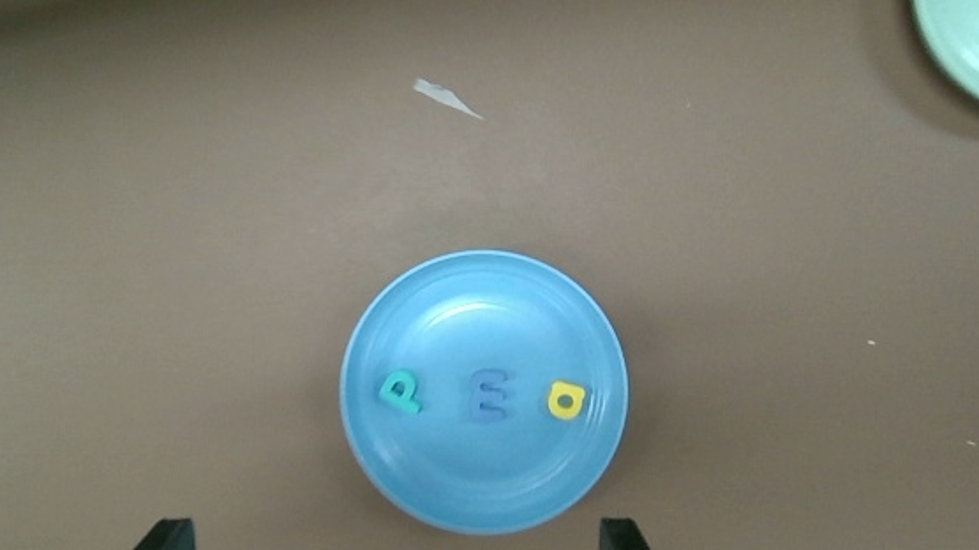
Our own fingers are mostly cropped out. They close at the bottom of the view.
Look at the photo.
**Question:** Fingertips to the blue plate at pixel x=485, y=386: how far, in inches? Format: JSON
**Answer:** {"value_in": 13.0}

